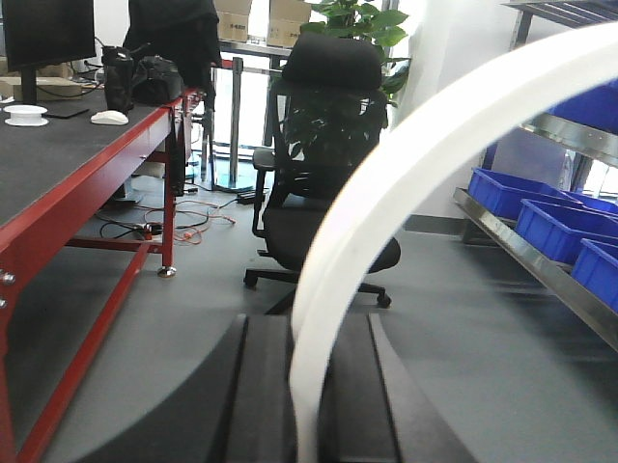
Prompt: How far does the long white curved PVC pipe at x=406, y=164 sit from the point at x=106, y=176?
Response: 117.1cm

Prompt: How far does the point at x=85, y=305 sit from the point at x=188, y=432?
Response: 197.9cm

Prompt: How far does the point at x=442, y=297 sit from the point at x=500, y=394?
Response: 59.5cm

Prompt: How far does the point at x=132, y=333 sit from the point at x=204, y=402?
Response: 180.6cm

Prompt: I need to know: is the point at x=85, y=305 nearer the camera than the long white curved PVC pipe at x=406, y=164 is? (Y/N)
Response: N

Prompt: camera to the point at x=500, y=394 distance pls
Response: 166.2cm

